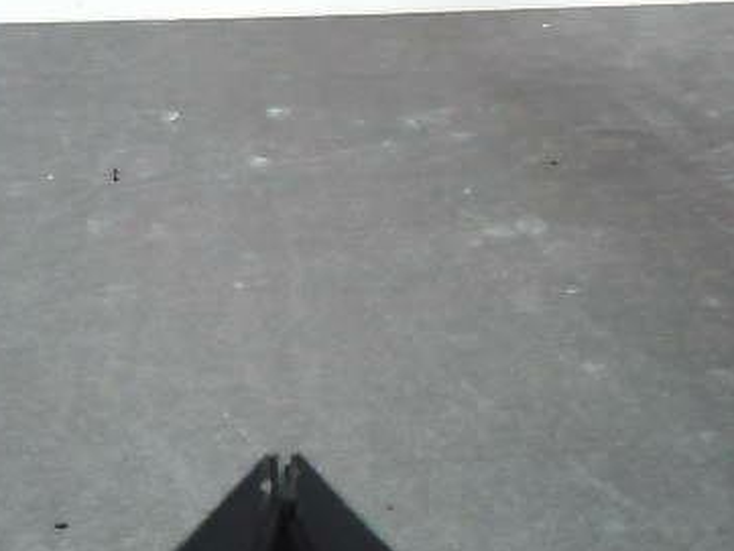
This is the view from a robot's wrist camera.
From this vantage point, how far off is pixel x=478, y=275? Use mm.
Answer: 402
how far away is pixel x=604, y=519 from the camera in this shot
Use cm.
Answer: 28.5
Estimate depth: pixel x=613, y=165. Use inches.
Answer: 19.9
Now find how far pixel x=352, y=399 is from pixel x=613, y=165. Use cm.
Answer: 24.6
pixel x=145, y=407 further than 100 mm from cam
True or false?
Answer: True.
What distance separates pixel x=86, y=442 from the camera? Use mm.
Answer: 297
